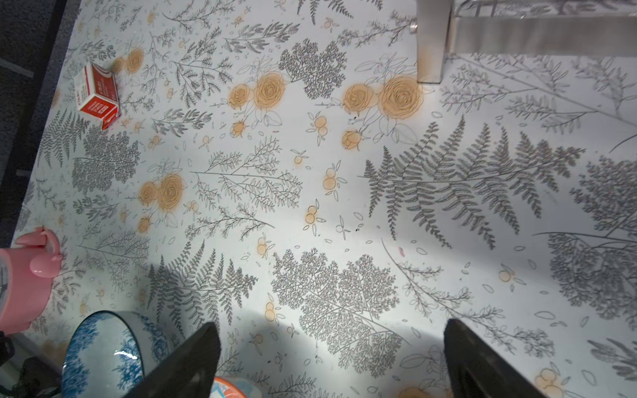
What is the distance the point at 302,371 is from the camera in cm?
22.4

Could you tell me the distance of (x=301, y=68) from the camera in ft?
0.88

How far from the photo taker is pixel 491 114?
192mm

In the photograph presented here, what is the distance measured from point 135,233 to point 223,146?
165mm

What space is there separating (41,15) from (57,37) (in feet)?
0.11

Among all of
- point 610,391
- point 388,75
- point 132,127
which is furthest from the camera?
point 132,127

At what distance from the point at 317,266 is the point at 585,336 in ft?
0.64

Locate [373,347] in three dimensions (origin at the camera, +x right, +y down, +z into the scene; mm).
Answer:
(47, 116, 203)

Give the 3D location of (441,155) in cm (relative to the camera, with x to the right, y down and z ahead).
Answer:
(10.5, -3.4, 20.2)

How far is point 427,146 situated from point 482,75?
0.07 metres

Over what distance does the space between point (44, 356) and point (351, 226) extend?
480 mm

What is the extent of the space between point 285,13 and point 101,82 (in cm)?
29.6

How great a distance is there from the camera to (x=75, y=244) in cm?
37.5

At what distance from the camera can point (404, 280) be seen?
20.1 cm

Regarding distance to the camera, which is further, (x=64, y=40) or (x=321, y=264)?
(x=64, y=40)

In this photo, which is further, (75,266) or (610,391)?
(75,266)

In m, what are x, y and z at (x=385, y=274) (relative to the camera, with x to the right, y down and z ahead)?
(0.058, 0.061, 0.207)

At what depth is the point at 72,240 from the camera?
37.9 cm

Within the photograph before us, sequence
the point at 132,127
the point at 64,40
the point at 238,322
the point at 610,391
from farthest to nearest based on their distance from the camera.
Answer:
the point at 64,40, the point at 132,127, the point at 238,322, the point at 610,391

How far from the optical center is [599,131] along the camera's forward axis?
0.16 metres

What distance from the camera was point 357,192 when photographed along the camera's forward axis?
226 mm

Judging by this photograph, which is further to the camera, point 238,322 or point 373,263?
point 238,322

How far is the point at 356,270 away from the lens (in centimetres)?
21.7
